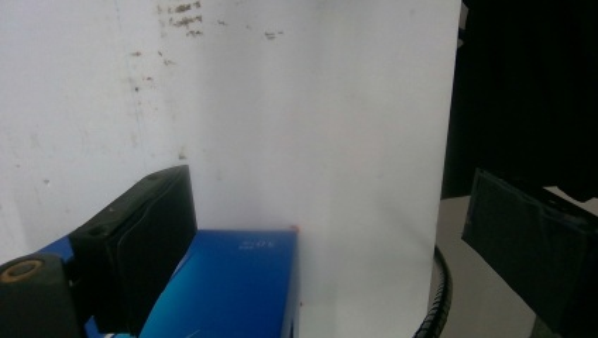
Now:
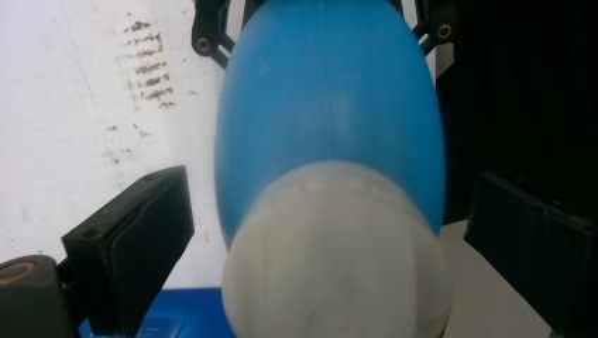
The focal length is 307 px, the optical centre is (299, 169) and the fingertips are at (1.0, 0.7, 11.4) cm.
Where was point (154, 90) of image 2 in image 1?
[183, 17]
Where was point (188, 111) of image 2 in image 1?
[215, 42]
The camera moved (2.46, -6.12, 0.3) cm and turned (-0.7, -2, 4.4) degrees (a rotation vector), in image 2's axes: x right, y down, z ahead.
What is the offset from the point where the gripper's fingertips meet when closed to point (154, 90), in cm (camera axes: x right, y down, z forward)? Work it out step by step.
Same point in image 1: (183, 17)
Lens distortion: small
With the camera's turn undone = (183, 17) rotated by (0.7, 2, -4.4) degrees = (183, 23)
Shift in y = 23 − 90 = -67 px
Pixels from centre = 23 − 169 = -146 px
Depth = (focal length × move down − pixels from centre × move ahead) ÷ shift = (307 × (-6.12) − (-146) × 0.3) ÷ (-67) = (-1878.84 − (-43.8)) ÷ (-67) = -1835.04 ÷ (-67) = 27.4 cm
Right of the camera = (x − centre x) × depth ÷ focal length = (154 − 299) × 27.4 ÷ 307 = -12.9 cm
Down from the camera = (y − centre y) × depth ÷ focal length = (90 − 169) × 27.4 ÷ 307 = -7.1 cm
From the fingertips = (right, down, depth) − fingertips = (-12.9, -7.1, 27.4) − (1.0, 0.7, 11.4) = (-13.9, -7.8, 16.0) cm
Would the fingertips close on that exact spot? no
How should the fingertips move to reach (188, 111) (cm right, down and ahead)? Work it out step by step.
Same point in image 1: (215, 42)
Lens distortion: small
With the camera's turn undone = (215, 42) rotated by (0.7, 2, -4.4) degrees = (216, 45)
Shift in y = 45 − 111 = -66 px
Pixels from centre = 45 − 169 = -124 px
Depth = (focal length × move down − pixels from centre × move ahead) ÷ shift = (307 × (-6.12) − (-124) × 0.3) ÷ (-66) = (-1878.84 − (-37.2)) ÷ (-66) = -1841.64 ÷ (-66) = 27.9 cm
Right of the camera = (x − centre x) × depth ÷ focal length = (188 − 299) × 27.9 ÷ 307 = -10.1 cm
Down from the camera = (y − centre y) × depth ÷ focal length = (111 − 169) × 27.9 ÷ 307 = -5.3 cm
From the fingertips = (right, down, depth) − fingertips = (-10.1, -5.3, 27.9) − (1.0, 0.7, 11.4) = (-11.1, -6.0, 16.5) cm
Would the fingertips close on that exact spot? no
